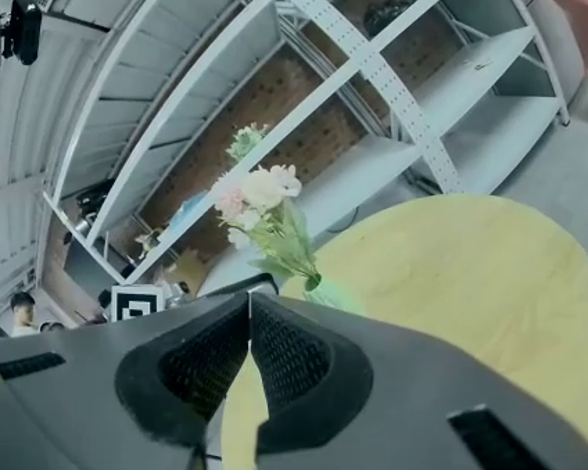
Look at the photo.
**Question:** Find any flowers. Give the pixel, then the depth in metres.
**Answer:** column 260, row 197, 0.22 m

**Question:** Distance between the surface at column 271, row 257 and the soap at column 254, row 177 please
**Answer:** soap not visible

